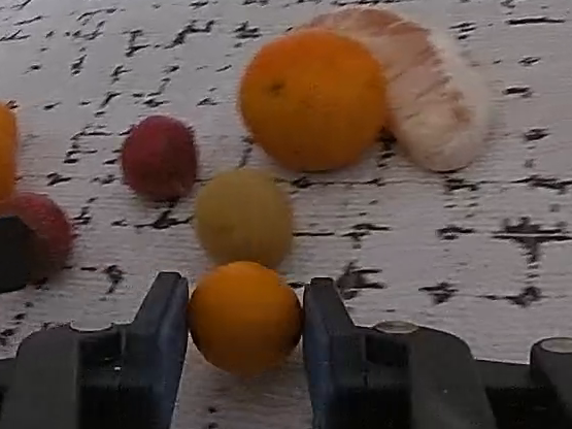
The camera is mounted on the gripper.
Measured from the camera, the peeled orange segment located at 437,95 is 219 mm away.
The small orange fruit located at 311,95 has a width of 42 mm.
